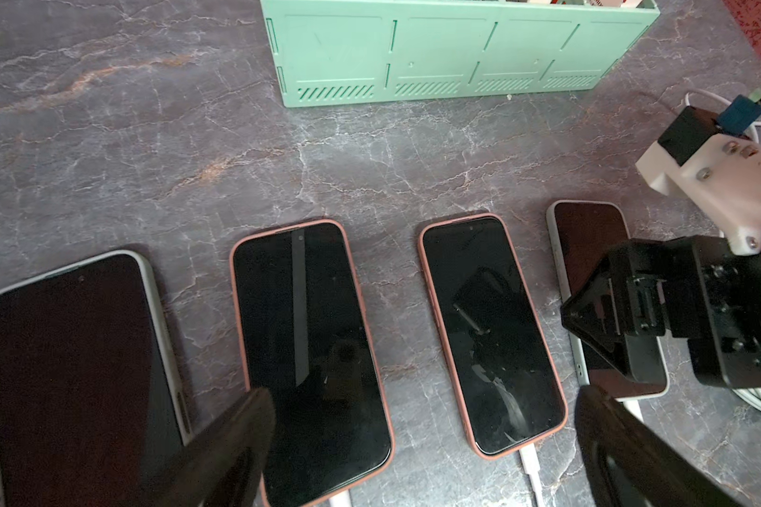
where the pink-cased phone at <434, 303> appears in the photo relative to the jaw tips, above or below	above
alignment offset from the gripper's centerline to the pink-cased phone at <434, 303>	right by 0.8 cm, down by 6.2 cm
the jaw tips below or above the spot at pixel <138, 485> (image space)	above
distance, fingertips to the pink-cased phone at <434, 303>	12.9 cm
